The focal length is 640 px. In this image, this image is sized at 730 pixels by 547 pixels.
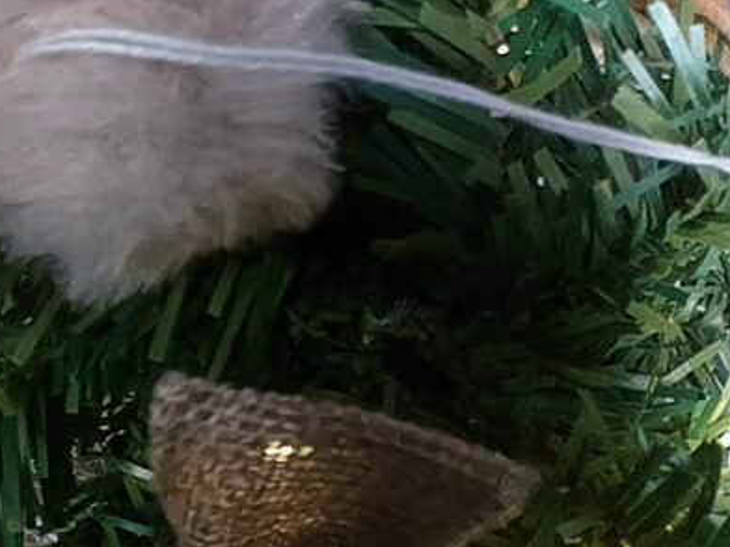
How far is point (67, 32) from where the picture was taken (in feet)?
0.142

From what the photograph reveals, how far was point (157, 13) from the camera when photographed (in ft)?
0.150

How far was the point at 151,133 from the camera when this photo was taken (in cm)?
5.1

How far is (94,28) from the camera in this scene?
0.144 feet

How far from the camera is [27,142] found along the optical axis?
0.155 ft

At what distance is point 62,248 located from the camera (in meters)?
0.056

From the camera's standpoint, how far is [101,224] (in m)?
0.054
